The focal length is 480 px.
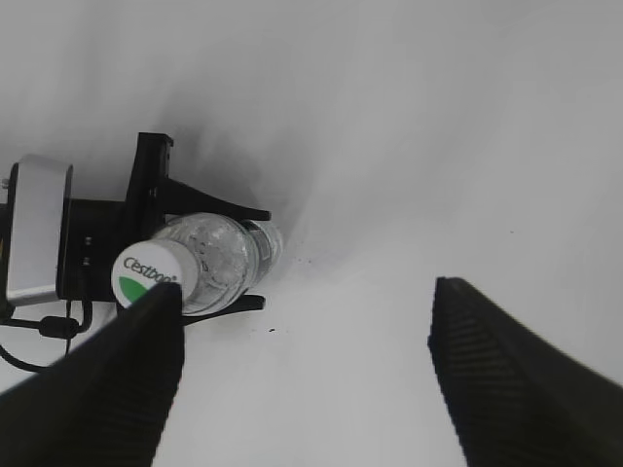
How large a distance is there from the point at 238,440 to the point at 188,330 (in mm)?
94

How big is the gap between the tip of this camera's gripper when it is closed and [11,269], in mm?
182

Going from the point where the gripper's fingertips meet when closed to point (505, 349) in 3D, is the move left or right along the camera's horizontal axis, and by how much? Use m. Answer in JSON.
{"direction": "right", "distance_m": 0.035}

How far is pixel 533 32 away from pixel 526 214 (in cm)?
13.5

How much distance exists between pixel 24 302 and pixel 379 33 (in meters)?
0.29

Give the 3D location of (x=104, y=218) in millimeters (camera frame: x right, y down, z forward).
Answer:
(-128, 2, 294)

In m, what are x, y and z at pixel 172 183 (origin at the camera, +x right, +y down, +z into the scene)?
(-0.091, -0.021, 0.309)

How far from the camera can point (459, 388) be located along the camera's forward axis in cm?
10.4

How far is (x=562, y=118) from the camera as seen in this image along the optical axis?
354 millimetres

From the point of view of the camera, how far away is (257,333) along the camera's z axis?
374 millimetres

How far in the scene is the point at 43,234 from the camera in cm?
23.8

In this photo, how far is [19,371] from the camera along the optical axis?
0.39 meters

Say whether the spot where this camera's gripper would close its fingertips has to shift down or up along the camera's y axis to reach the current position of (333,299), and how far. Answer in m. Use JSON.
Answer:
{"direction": "down", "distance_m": 0.039}

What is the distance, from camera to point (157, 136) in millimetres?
323

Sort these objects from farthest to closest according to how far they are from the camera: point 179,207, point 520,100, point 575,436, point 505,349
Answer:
1. point 520,100
2. point 179,207
3. point 505,349
4. point 575,436

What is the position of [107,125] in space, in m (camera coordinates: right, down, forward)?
(-0.165, -0.073, 0.384)

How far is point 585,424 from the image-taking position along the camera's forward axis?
0.207ft

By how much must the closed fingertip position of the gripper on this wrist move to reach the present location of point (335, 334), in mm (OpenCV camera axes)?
(18, 66, 248)

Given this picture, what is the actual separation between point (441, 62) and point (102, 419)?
0.35m

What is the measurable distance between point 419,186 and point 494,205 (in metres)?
0.06

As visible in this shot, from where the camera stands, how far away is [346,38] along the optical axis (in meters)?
0.37

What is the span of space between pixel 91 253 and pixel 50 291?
4.8 centimetres

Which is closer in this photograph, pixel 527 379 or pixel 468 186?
pixel 527 379

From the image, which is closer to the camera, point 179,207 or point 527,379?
point 527,379

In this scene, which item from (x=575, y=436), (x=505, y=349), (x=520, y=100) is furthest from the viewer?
(x=520, y=100)

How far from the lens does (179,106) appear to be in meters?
0.38

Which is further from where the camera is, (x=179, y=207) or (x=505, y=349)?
(x=179, y=207)
